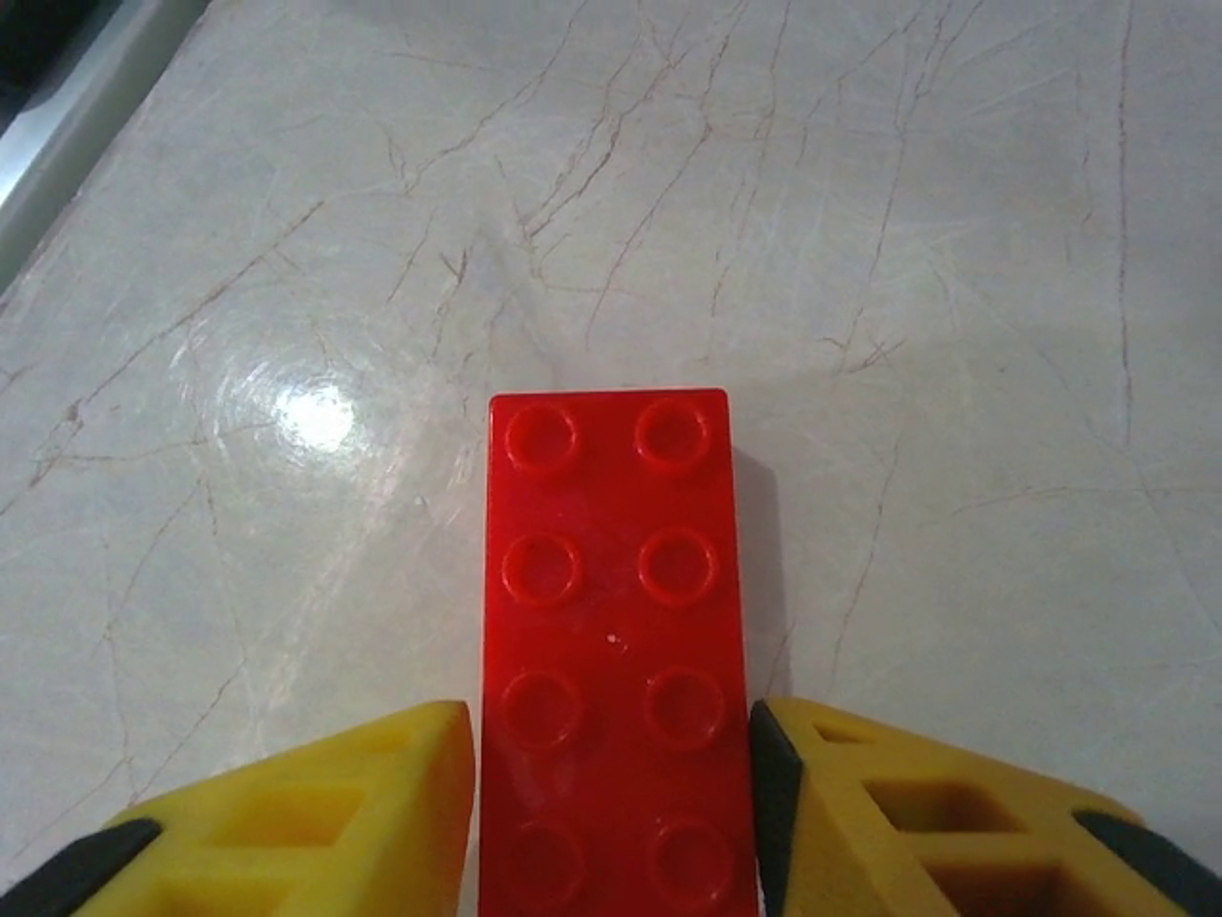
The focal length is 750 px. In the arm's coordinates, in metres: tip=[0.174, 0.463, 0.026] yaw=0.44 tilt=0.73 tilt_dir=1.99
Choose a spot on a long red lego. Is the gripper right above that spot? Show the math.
Long red lego: pixel (617, 759)
Where the gripper would land: (614, 744)
Gap right in the picture ≈ 0.000 m
Gap up in the picture ≈ -0.001 m
Picture right, in the arm's axes = (cos(yaw), sin(yaw)) = (cos(0.44), sin(0.44)) = (0.905, 0.426)
Picture up, in the arm's axes = (-sin(yaw), cos(yaw)) = (-0.426, 0.905)
Move = gap right · picture right + gap up · picture up = 0.000 · (0.905, 0.426) + (-0.001) · (-0.426, 0.905) = (0.000, -0.001) m
Goal = tip + move = (0.174, 0.463) + (0.000, -0.001) = (0.174, 0.462) m
Distance to move = √(0.000² + (-0.001)²) = 0.001 m
Lined up (within 0.02 m)? 0.001 < 0.02, so yes
